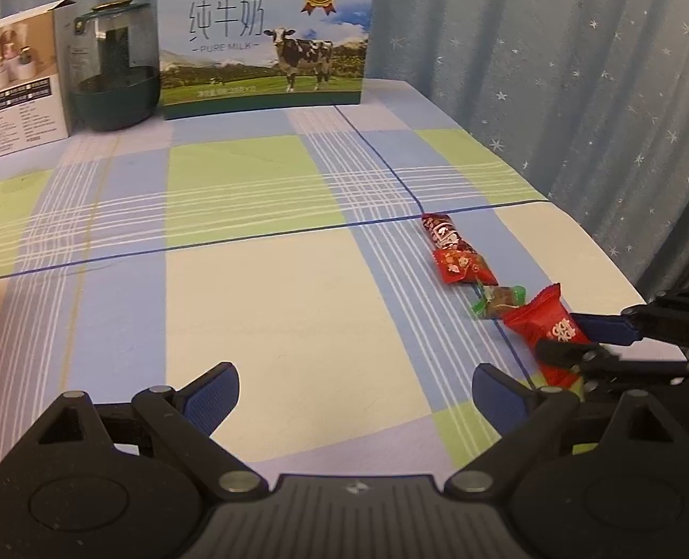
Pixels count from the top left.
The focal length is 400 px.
the surface at (417, 407) distance from viewpoint (inches):
8.5
distance between the surface at (73, 238) and the surface at (417, 407) (inches):
11.9
point-to-point distance the surface at (213, 1)–the surface at (87, 128) (inches):
9.5
